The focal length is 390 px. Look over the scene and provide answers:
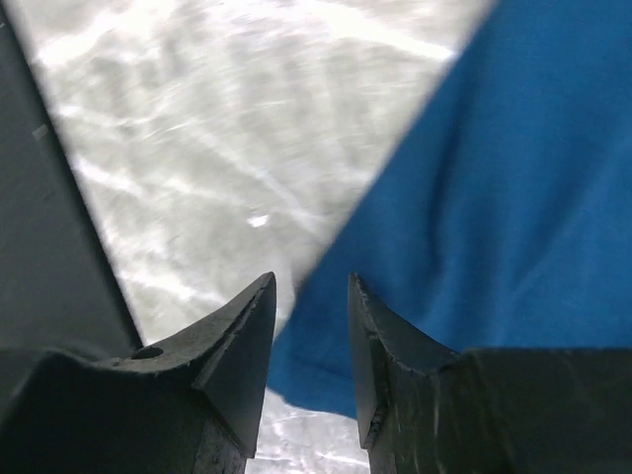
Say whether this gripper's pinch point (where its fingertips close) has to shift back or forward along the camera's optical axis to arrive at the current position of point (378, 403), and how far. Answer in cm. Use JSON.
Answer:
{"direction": "back", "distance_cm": 7.8}

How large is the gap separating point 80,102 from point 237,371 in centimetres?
12.7

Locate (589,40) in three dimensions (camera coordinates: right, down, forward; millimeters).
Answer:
(86, -63, 125)

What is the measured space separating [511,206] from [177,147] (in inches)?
5.24

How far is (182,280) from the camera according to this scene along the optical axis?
181mm

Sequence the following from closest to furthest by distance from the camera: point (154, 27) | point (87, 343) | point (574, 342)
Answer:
point (154, 27) → point (574, 342) → point (87, 343)

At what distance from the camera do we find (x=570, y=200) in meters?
0.147

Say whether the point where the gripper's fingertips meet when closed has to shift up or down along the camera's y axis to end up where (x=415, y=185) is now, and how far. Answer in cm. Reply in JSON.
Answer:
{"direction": "up", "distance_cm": 3.8}

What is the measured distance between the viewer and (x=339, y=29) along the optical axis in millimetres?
134

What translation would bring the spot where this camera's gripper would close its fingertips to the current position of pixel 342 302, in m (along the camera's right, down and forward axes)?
(0.014, 0.012, 0.027)

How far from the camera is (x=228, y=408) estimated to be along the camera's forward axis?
8.3 centimetres

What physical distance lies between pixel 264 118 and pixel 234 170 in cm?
2.5

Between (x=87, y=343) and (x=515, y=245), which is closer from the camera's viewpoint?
(x=515, y=245)

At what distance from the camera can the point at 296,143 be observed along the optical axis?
0.497 ft

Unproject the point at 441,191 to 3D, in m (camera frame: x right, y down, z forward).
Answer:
(0.046, -0.017, 0.152)

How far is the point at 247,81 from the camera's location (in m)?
0.143

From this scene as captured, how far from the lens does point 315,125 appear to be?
14.8 centimetres

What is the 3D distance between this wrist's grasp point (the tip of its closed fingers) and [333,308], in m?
0.034

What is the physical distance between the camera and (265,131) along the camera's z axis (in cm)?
15.0

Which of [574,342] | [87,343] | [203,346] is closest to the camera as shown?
[203,346]

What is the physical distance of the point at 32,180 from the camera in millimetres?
163

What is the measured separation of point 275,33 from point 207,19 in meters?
0.024

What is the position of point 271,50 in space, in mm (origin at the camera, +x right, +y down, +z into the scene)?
(-19, -66, 138)

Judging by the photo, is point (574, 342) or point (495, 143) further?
point (574, 342)

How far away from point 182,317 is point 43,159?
0.091 metres

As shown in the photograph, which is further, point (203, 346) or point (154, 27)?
point (154, 27)

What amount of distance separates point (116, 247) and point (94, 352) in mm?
66
